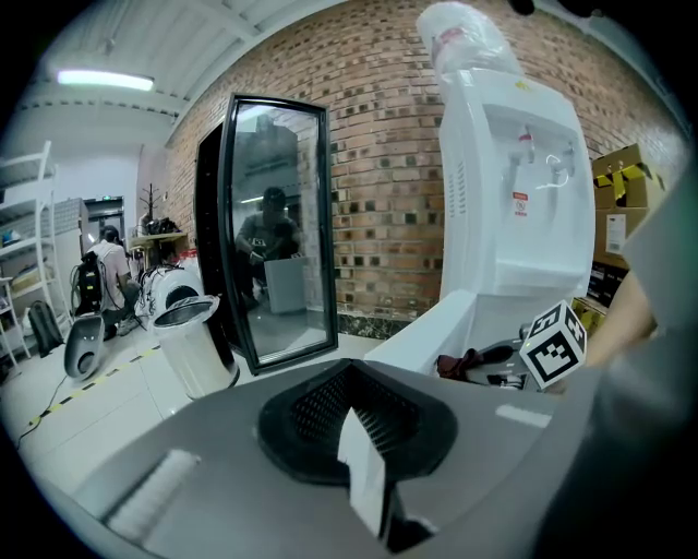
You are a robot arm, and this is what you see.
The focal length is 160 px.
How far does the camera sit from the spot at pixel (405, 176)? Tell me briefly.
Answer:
I'd estimate 578 millimetres.
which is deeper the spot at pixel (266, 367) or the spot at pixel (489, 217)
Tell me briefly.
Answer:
My answer is the spot at pixel (266, 367).
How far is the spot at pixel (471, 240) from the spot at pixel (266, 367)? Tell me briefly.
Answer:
Roughly 741 millimetres.
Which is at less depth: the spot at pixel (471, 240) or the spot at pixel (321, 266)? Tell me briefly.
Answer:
The spot at pixel (471, 240) is closer to the camera.
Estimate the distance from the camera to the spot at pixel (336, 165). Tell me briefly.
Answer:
Close to 662 millimetres.
